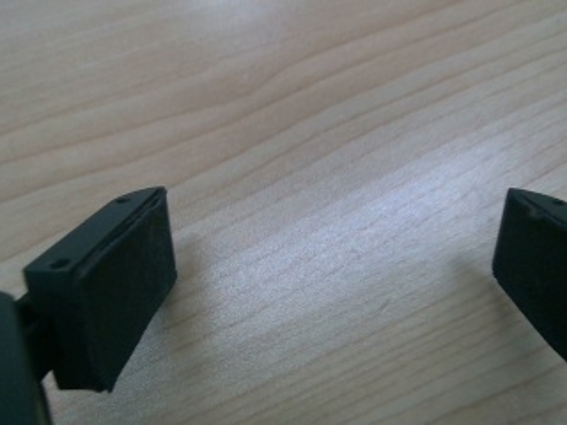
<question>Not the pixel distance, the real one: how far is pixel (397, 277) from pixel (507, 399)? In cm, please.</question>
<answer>3.7</answer>
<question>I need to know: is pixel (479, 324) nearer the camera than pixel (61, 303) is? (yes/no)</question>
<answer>No.</answer>
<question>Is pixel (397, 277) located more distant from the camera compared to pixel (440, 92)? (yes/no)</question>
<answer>No.</answer>
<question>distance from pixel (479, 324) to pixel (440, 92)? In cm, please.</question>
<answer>7.6</answer>
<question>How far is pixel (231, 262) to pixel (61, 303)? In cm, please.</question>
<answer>4.6</answer>
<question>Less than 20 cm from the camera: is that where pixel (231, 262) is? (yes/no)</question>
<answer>Yes.</answer>
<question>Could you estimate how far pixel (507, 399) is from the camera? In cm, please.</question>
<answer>8.6</answer>
